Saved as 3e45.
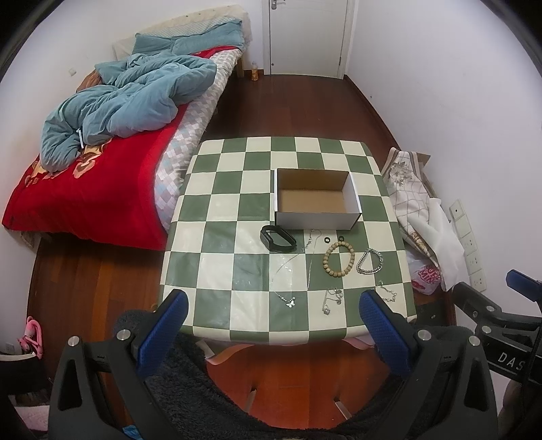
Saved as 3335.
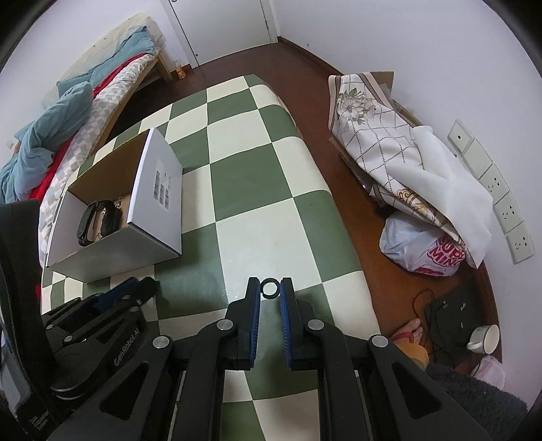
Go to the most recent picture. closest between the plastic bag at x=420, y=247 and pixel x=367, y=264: the plastic bag at x=420, y=247
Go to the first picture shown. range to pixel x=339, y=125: 1.403 metres
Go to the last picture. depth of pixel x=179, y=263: 0.185 metres
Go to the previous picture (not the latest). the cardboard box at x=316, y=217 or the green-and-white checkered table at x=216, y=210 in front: the cardboard box
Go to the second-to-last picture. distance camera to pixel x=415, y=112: 0.910 metres
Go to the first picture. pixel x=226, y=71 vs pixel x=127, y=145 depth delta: 0.483 metres
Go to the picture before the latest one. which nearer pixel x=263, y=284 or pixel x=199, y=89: pixel x=263, y=284
